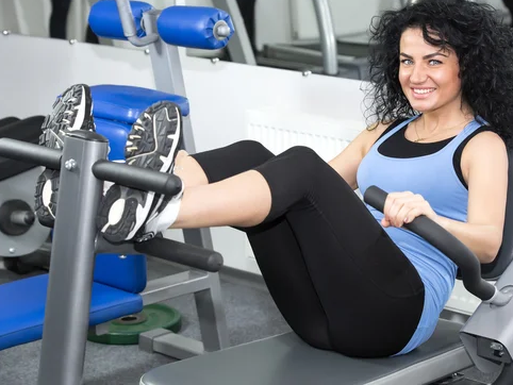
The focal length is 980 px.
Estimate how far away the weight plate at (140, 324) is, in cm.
326.4
